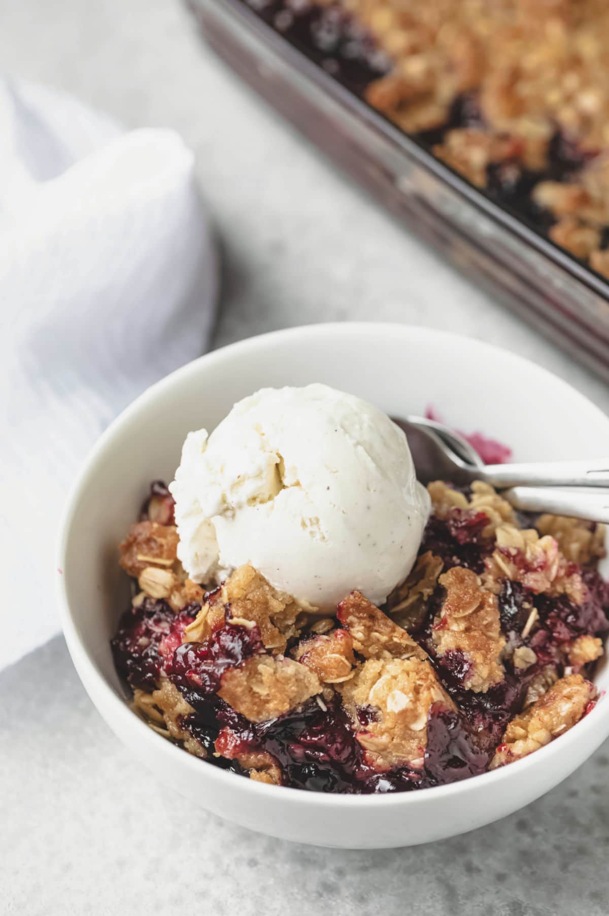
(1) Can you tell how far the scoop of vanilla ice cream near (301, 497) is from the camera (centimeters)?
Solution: 34.6
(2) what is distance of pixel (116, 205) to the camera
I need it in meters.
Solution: 0.442
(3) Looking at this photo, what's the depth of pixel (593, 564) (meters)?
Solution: 0.378
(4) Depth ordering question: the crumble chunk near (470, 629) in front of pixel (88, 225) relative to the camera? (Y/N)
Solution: Y
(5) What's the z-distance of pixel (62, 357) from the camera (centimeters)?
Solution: 44.7
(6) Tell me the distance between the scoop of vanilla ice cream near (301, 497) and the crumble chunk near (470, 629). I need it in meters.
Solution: 0.051
